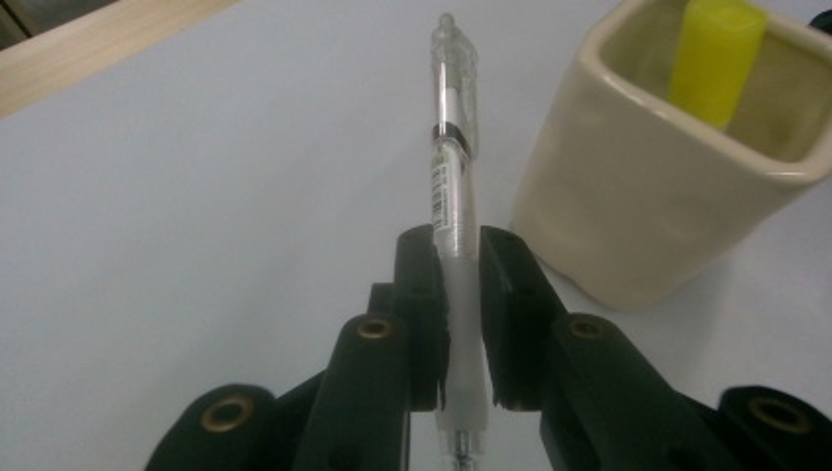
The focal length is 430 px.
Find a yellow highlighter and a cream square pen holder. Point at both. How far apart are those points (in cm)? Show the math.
Yellow highlighter: at (717, 52), depth: about 13.8 cm
Cream square pen holder: at (650, 187), depth: about 14.0 cm
Offset across the image: about 4.9 cm
Depth offset = 14.0 - 13.8 = 0.2 cm
Total distance = sqrt(offset across the image^2 + depth offset^2) = sqrt(4.9^2 + 0.2^2) = 4.9 cm
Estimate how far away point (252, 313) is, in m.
0.195
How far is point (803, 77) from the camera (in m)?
0.156
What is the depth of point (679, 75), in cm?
15.1
